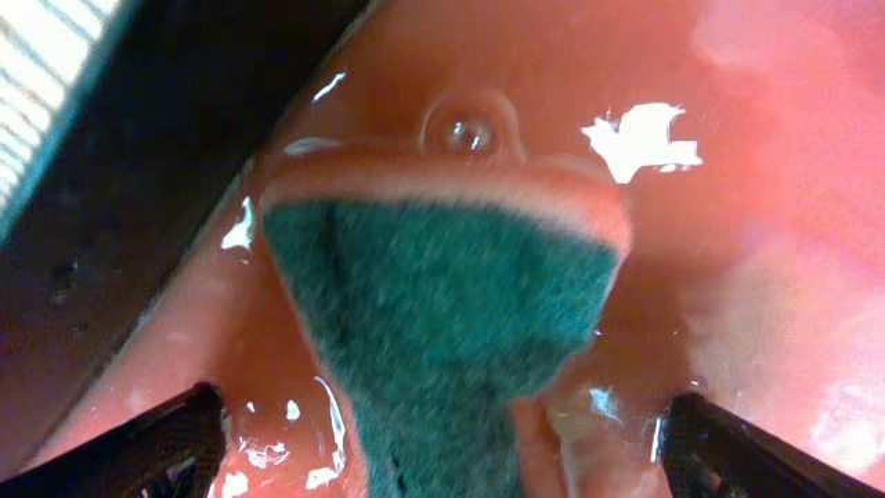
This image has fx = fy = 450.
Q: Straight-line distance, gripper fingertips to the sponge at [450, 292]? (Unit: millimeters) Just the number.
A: 33
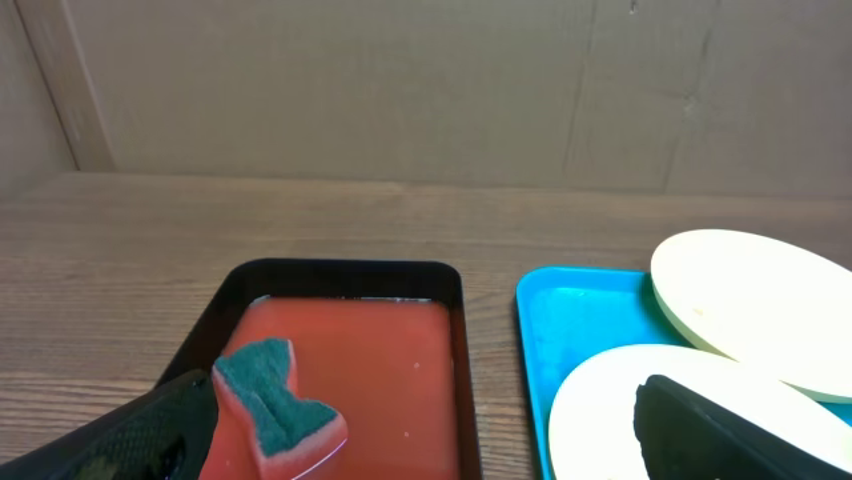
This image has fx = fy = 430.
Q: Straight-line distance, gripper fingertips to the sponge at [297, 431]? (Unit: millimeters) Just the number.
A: 175
